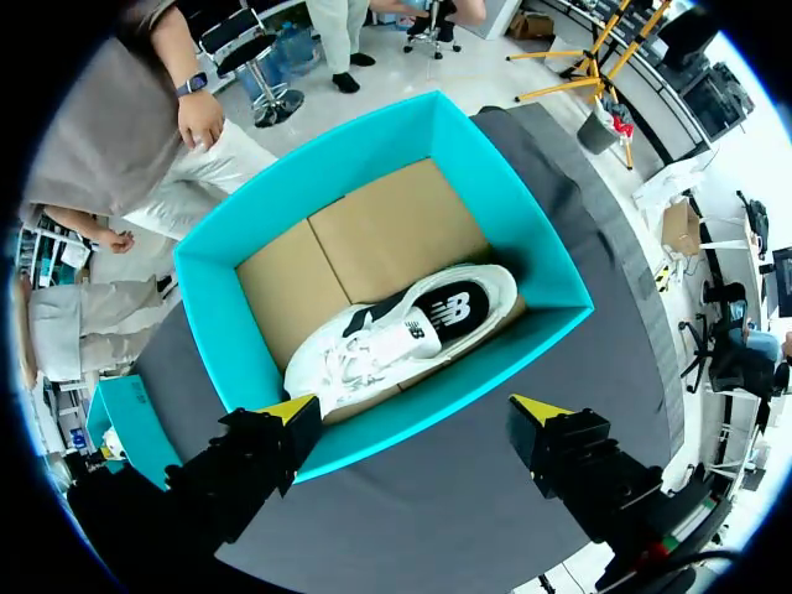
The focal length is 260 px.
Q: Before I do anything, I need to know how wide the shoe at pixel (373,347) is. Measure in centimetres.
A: 8.5cm
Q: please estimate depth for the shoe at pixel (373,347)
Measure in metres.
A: 0.254m
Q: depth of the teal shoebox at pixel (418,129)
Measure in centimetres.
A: 28.1cm
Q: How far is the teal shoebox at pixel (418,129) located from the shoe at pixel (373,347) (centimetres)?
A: 27.4cm
